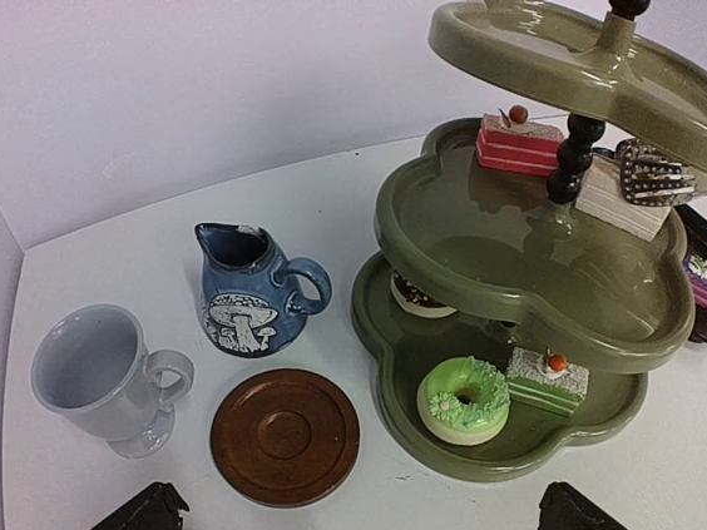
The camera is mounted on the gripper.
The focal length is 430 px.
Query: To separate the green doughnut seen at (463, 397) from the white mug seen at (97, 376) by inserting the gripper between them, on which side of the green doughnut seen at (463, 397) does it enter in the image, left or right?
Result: left
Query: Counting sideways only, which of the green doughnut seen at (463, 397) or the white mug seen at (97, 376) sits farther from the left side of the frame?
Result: the green doughnut
